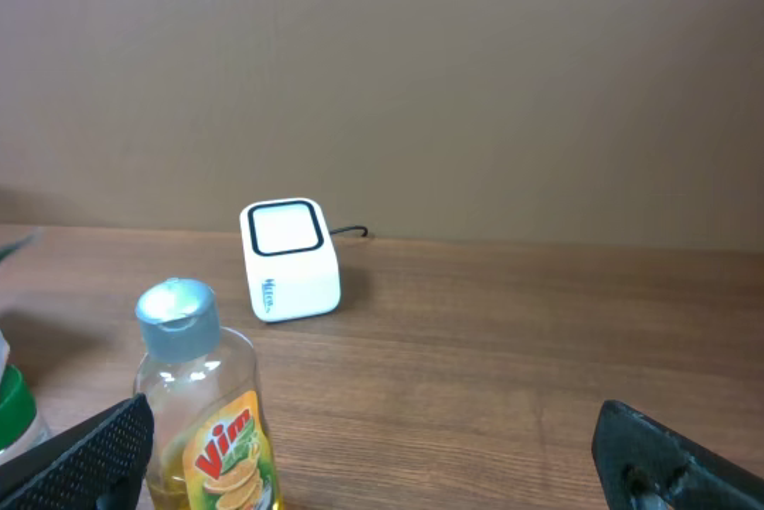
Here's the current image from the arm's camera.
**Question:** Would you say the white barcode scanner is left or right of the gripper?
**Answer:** left

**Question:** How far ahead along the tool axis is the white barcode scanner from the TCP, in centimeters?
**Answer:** 35.3

